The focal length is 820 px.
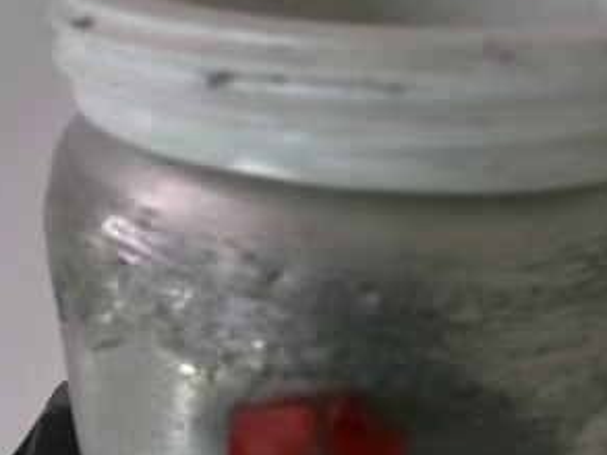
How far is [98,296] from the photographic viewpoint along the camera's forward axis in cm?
5.6

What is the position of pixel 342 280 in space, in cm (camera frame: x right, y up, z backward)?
(0.2, -0.3, -5.3)

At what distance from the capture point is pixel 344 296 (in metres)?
0.053

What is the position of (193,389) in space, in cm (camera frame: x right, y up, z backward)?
(-0.7, -1.1, -5.3)

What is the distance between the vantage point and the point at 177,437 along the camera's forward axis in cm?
5.4

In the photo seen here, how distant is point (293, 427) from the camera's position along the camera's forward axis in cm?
5.3

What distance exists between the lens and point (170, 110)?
0.175 ft

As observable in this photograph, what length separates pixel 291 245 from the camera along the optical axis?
0.172 ft

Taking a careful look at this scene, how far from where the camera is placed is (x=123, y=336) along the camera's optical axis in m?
0.055

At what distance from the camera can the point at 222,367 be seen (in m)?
0.053

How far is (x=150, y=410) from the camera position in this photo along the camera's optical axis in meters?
0.054
